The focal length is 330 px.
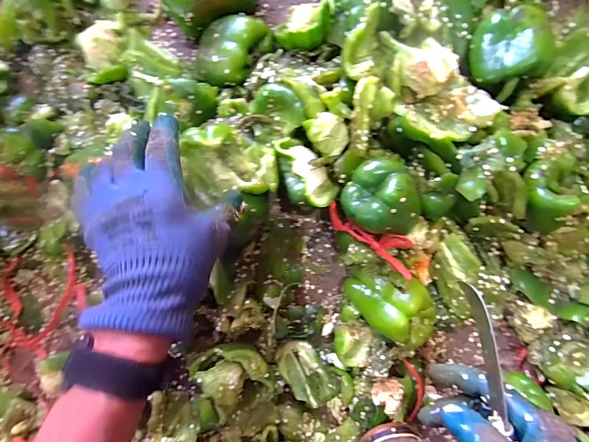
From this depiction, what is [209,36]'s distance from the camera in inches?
14.76

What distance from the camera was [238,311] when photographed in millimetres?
364

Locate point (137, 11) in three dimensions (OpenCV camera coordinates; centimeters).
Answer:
(-19.8, -26.4, 41.3)

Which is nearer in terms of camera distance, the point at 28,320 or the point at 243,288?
the point at 243,288

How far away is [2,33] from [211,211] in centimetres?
40.3

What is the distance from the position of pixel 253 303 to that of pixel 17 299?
31.1 cm

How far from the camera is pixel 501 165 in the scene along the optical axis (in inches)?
11.58

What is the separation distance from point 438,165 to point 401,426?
0.278 m

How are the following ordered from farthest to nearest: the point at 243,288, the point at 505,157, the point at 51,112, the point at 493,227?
the point at 51,112
the point at 243,288
the point at 493,227
the point at 505,157

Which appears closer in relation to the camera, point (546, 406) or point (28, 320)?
point (546, 406)

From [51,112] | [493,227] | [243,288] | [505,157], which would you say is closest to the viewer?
[505,157]

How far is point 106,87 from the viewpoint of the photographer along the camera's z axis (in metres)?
0.410

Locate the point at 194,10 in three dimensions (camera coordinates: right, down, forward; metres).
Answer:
(-0.108, -0.227, 0.353)

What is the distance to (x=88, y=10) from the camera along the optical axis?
423mm

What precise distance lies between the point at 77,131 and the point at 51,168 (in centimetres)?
5.6

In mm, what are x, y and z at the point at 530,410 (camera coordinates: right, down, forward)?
(180, 145, 250)

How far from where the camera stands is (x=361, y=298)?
1.158 ft

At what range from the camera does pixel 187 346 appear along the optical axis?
0.377 m

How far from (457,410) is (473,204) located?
0.190 m

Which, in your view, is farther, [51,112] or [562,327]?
[51,112]

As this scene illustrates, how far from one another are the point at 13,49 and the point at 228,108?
1.027 feet

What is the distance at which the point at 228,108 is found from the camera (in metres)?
0.366

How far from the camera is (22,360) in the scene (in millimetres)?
432
